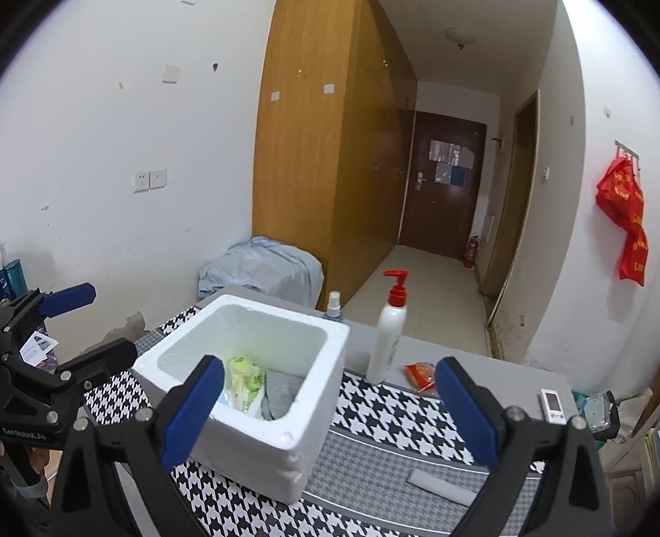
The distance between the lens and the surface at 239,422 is 0.5 feet.
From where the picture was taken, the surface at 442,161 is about 10.6 feet away.
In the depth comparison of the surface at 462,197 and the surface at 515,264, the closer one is the surface at 515,264.
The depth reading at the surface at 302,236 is 5.2 feet.
